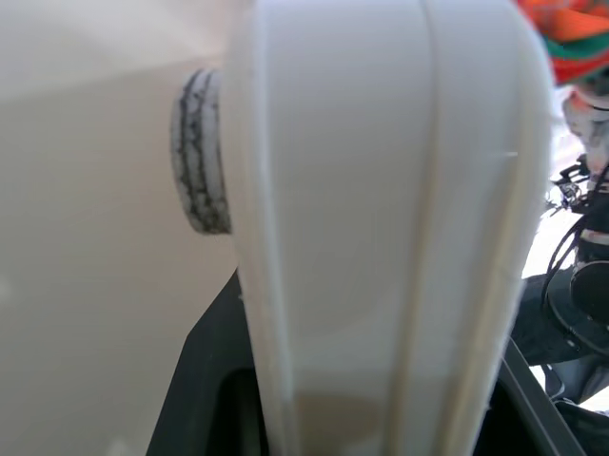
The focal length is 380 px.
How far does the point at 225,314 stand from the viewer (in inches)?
2.68

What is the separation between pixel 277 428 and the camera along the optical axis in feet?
0.200

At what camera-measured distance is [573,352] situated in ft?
1.061

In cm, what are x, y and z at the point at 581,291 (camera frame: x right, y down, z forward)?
(23.3, 5.2, 31.1)

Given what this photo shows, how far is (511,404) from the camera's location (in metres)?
0.062

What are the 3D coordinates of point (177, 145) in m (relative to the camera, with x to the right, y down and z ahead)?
(-0.020, -0.013, 0.058)

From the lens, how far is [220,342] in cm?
6.4

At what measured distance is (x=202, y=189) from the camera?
60mm

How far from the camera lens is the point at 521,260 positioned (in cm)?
5.7

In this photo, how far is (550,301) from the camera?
1.071ft

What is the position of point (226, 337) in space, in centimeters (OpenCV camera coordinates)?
(-1.3, 1.9, 6.5)

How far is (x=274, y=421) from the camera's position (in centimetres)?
6.1
